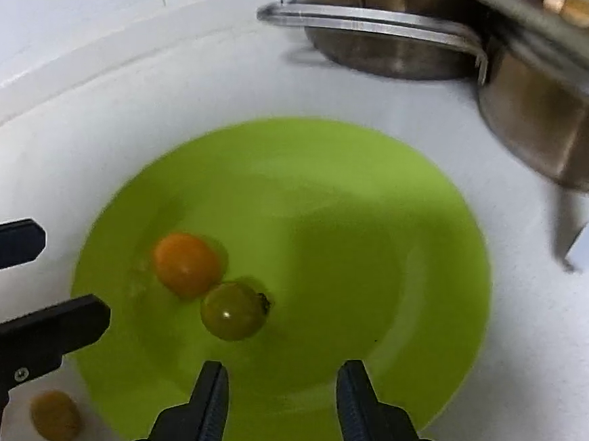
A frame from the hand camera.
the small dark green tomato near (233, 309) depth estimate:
19 centimetres.
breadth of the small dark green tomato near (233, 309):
3 centimetres.
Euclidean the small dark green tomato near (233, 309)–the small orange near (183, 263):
4 centimetres.
